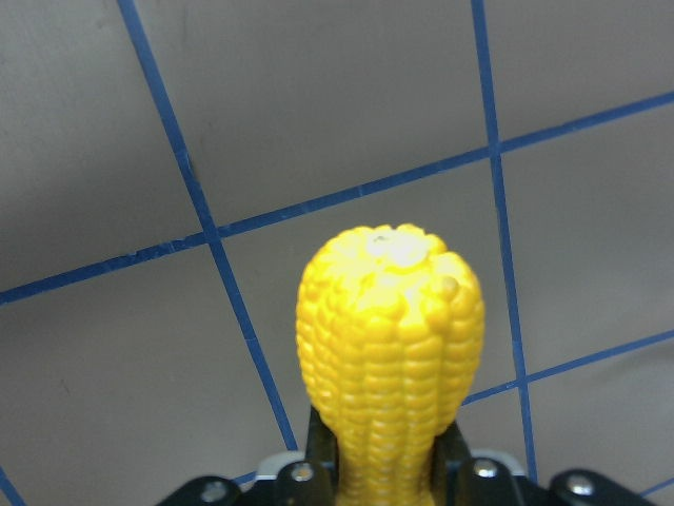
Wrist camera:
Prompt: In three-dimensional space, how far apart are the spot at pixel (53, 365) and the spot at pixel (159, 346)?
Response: ~0.082m

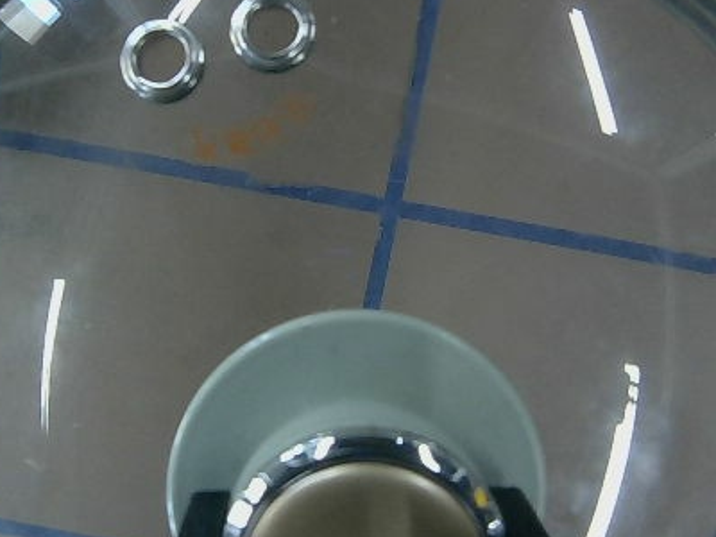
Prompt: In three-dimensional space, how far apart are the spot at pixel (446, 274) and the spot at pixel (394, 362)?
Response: ~0.301m

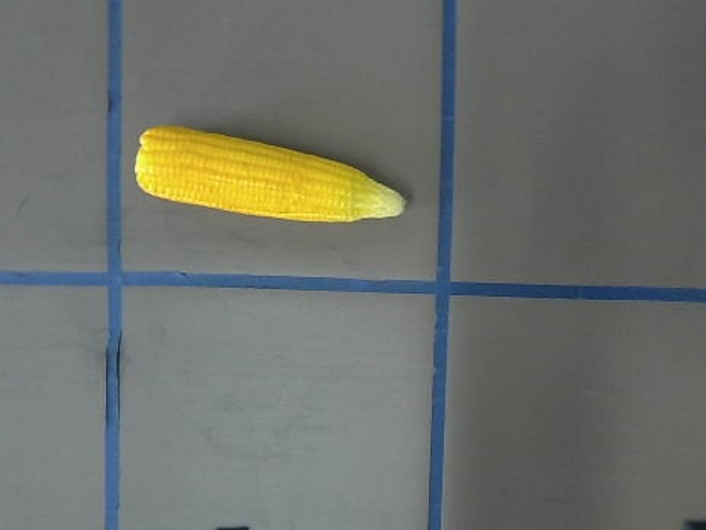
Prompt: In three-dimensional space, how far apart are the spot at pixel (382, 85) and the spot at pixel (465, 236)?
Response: ~0.123m

